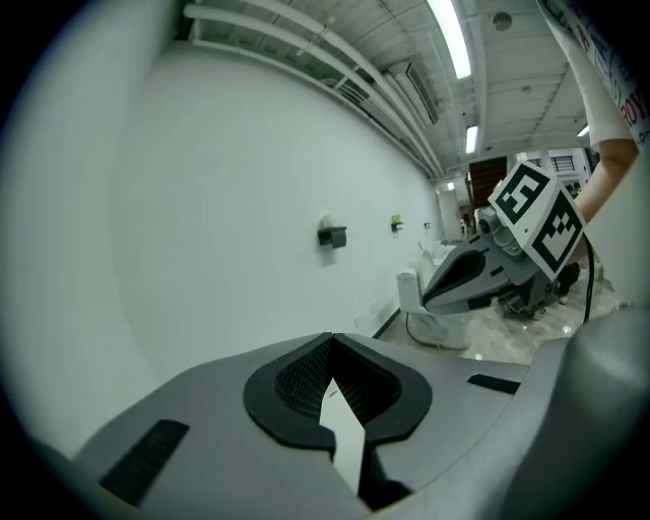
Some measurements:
The camera sees the point at (242, 263) at a depth of 25.8 inches.
Seen from the camera, the wall @ (203, 203) lies at a depth of 21.1 inches.
Seen from the camera, the point at (329, 271) lies at a depth of 40.5 inches.
